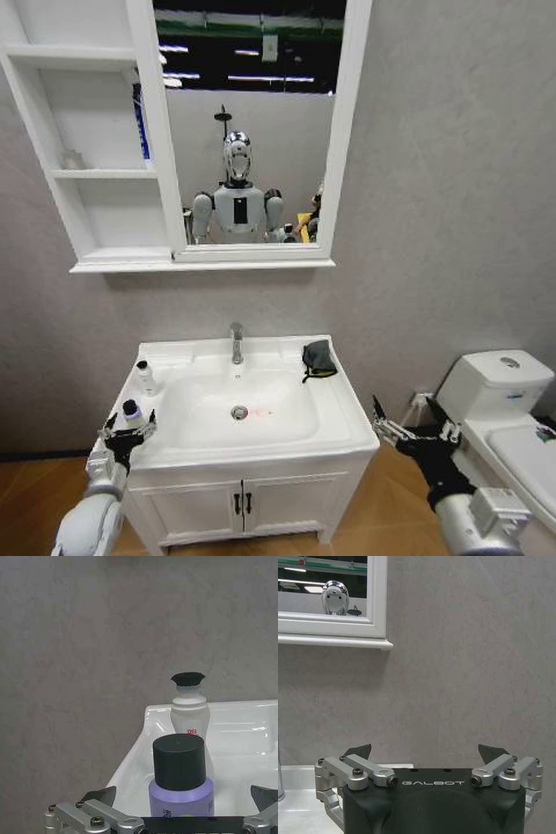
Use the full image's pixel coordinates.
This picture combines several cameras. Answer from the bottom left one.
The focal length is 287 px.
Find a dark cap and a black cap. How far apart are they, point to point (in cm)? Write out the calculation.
Dark cap: at (188, 679), depth ≈ 28.7 cm
Black cap: at (180, 779), depth ≈ 16.4 cm
Gap in the image plane ≈ 7.8 cm
Depth gap = 28.7 - 16.4 = 12.3 cm
Total distance = √(gap in the image plane² + depth gap²) = √(7.8² + 12.3²) = 14.6 cm
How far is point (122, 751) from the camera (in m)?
0.540
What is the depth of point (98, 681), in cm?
50.3
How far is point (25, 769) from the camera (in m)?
0.574
